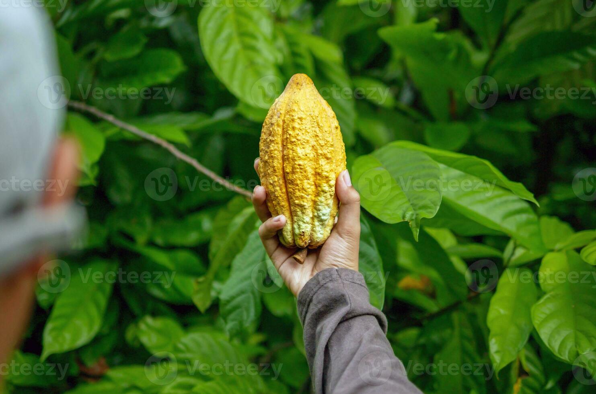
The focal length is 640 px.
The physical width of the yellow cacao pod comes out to 8.5 centimetres.
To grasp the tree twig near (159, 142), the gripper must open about 0.8 centimetres.
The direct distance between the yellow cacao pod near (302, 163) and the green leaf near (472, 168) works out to 18.4 centimetres.
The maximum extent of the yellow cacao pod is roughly 17.0 centimetres.
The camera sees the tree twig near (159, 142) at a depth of 80.3 centimetres.
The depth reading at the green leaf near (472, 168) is 66.5 centimetres.
